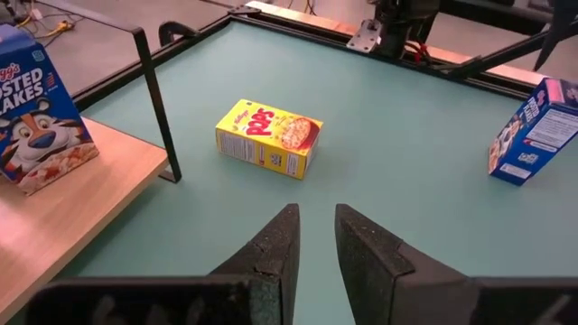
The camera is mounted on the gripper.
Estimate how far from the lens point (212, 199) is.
339 millimeters from the camera.

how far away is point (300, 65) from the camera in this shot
About 572 millimeters.

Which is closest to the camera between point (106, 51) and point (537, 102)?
Point (537, 102) is nearer the lens.

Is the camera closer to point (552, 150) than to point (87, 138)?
No

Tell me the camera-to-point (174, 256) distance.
Around 287 millimeters.

